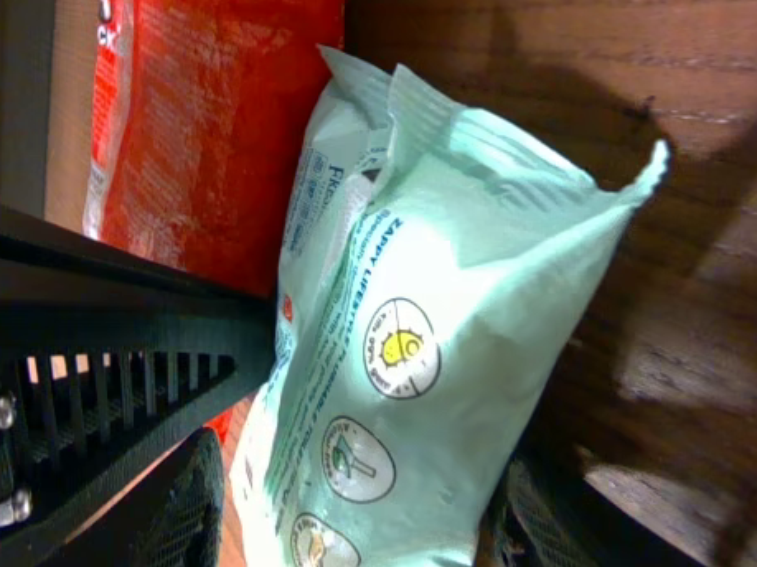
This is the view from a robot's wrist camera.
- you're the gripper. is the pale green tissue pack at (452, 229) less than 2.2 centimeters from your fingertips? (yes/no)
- no
